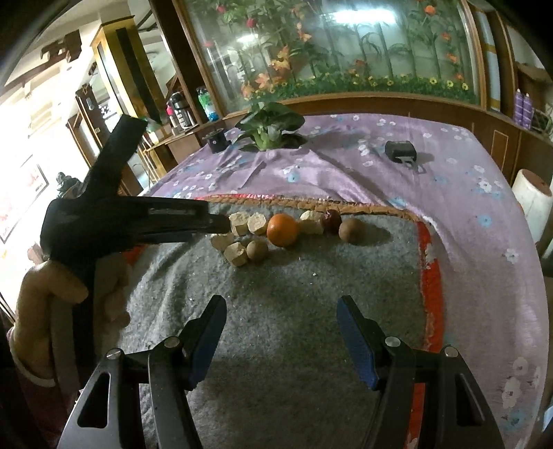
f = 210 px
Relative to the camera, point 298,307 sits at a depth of 17.6 centimeters.
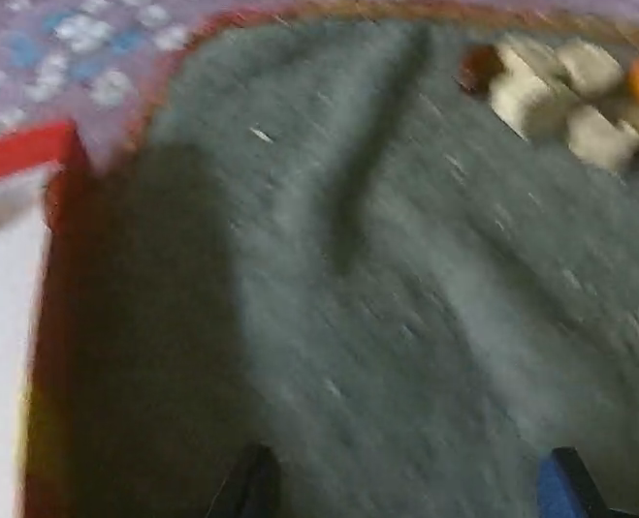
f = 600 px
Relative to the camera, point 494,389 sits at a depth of 16.9 centimeters.
